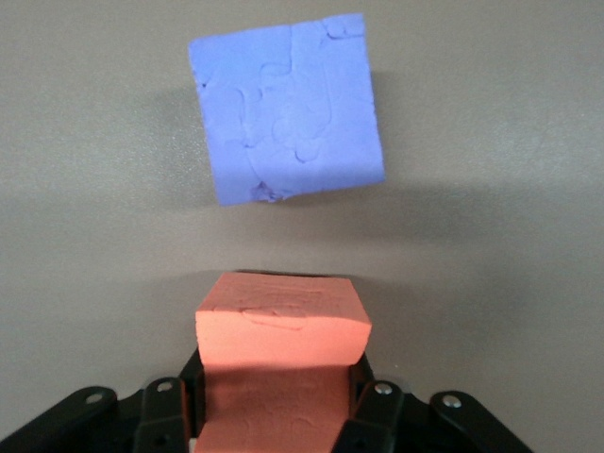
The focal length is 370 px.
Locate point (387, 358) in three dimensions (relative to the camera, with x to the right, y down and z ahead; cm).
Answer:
(4.5, 7.0, 20.1)

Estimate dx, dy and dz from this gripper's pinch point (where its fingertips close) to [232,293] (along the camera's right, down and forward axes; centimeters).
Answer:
(-1.8, -3.7, -1.9)

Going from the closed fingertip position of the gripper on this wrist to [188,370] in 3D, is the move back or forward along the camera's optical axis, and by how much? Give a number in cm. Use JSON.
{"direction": "back", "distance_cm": 3.3}

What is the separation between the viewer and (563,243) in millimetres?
195

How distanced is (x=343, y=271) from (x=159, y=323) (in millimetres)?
102

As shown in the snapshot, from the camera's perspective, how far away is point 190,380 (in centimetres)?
12.6

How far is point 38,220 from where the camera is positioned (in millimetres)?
187

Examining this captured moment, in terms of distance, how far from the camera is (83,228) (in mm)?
188

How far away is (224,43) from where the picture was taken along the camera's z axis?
0.124 metres

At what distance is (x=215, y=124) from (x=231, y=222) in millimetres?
70

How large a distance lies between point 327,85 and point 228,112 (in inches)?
1.43

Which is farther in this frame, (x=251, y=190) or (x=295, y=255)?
(x=295, y=255)

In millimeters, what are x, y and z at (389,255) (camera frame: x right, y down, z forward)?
(45, 13, 194)

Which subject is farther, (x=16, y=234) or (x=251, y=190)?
(x=16, y=234)

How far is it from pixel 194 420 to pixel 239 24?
0.578 feet

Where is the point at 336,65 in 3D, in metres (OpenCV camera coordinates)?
(0.011, -0.058, 0.128)

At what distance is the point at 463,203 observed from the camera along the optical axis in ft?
0.628

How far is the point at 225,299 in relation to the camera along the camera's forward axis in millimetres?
137

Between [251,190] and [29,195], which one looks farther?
[29,195]

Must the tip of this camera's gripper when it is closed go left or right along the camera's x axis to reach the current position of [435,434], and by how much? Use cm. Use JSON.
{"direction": "right", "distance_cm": 4.7}

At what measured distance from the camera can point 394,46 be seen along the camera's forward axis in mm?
181

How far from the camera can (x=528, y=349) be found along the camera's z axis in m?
0.202

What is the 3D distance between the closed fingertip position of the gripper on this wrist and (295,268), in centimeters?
5.2

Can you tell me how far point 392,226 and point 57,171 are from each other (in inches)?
6.85

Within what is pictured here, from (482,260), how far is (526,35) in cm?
11.6
